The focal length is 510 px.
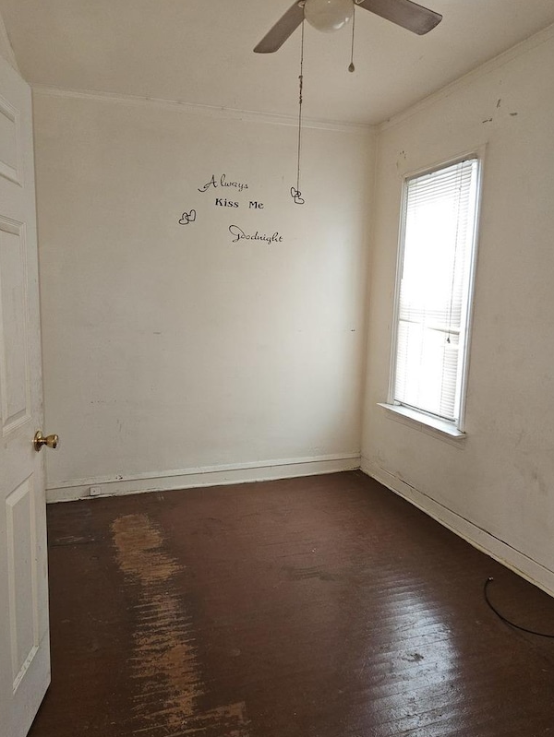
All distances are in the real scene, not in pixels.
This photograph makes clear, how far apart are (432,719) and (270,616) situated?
801mm

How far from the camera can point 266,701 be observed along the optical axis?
5.98ft

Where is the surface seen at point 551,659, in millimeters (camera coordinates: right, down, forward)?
(1125, 1195, 2073)

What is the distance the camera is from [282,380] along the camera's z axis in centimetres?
395

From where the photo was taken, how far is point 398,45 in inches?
103

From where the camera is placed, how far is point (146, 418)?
3646mm

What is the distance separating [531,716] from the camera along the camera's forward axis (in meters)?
1.79

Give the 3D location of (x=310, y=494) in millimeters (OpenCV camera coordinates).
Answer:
(249, 935, 3735)

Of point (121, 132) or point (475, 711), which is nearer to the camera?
point (475, 711)

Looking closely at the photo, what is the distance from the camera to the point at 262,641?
214cm

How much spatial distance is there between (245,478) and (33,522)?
92.9 inches

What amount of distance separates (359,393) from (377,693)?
256cm

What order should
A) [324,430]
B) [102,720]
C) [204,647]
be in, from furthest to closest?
[324,430], [204,647], [102,720]

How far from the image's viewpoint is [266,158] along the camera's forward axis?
12.1 feet

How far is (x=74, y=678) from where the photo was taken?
1.89m

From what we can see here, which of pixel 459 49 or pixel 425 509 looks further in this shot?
pixel 425 509

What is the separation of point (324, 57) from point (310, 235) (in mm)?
1301

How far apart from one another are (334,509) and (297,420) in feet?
2.69

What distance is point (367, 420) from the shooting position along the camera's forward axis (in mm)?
4171

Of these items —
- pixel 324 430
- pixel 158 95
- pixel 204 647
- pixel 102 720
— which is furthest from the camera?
pixel 324 430

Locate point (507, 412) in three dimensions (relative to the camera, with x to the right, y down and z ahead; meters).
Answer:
(1.25, 0.24, 2.77)

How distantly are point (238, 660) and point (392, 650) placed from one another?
646mm
